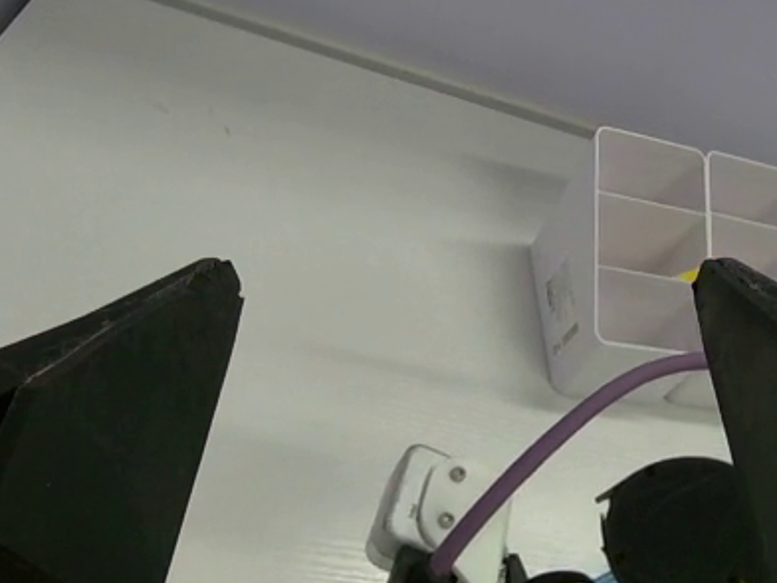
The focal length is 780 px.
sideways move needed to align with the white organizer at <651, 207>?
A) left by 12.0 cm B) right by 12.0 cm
B
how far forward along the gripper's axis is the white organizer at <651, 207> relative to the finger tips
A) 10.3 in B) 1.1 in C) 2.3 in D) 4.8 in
A
